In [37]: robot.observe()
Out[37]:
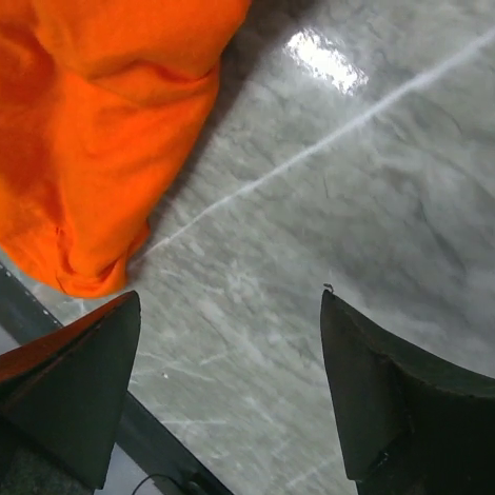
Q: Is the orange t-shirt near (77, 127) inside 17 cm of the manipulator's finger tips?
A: Yes
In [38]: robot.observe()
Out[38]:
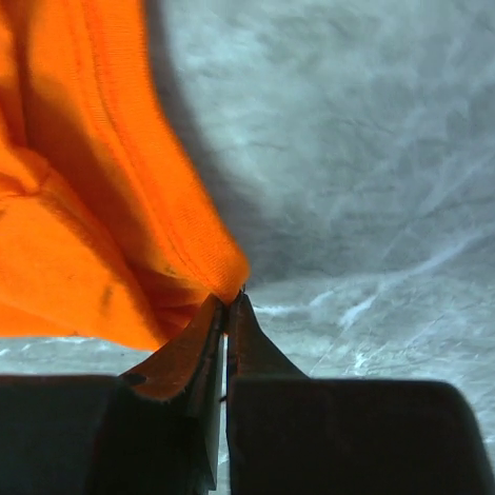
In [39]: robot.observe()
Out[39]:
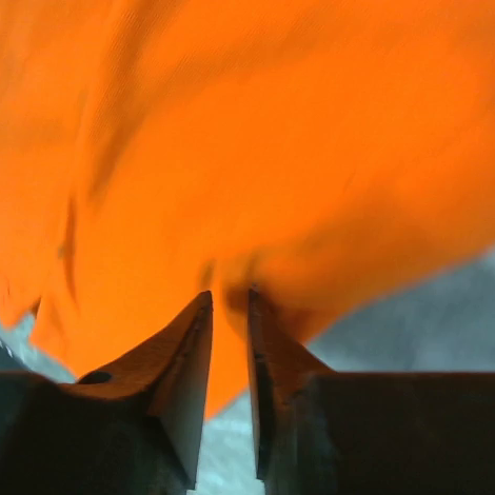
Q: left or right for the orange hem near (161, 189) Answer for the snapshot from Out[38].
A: Left, that's it.
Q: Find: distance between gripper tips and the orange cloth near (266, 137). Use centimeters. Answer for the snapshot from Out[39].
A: It's 6.1 cm.
